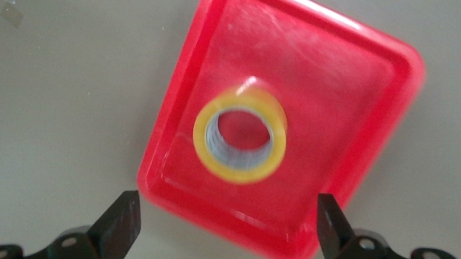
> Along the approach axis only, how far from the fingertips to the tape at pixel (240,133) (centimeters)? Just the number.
24.4
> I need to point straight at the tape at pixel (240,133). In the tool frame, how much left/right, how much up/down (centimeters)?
0.2 left; 2.7 down
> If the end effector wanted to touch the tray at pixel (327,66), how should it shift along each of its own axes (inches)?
4.2 right; 2.6 up; 8.4 forward
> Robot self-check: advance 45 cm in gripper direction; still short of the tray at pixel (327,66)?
no
